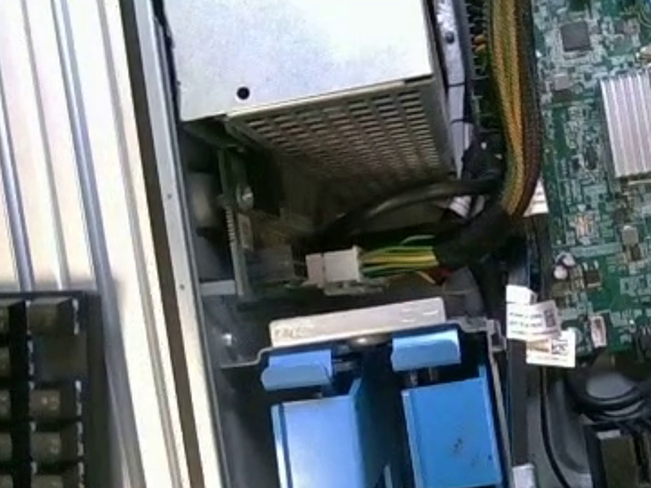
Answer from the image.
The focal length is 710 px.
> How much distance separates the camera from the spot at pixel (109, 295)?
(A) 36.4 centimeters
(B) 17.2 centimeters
(A)
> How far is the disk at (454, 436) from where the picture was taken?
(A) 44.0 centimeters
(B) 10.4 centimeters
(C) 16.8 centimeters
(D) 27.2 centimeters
(C)
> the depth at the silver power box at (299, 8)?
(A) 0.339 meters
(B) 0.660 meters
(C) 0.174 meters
(C)
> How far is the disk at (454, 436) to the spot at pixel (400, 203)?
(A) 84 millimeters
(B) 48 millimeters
(A)
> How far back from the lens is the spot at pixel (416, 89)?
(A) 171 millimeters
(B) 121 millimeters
(A)
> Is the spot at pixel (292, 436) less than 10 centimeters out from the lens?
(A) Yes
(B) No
(B)
